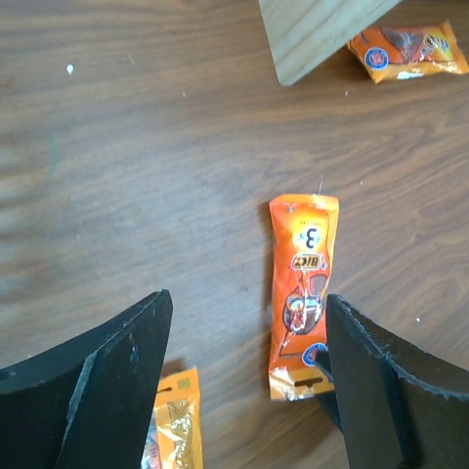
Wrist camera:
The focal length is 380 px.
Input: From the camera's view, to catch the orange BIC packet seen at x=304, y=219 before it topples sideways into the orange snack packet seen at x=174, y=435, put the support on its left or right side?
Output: Left.
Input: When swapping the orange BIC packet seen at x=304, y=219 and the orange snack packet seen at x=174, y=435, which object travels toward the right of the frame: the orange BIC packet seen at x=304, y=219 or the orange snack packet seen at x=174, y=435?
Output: The orange snack packet.
